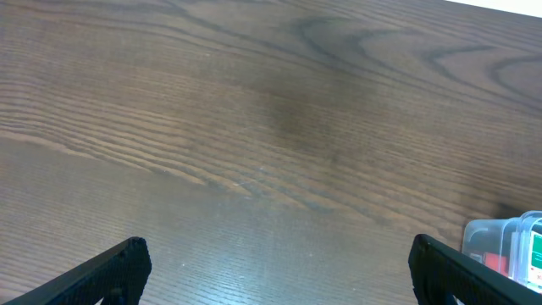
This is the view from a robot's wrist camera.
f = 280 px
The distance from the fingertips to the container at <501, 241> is 327 millimetres.
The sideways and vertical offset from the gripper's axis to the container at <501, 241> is 250 millimetres right and 145 millimetres down.
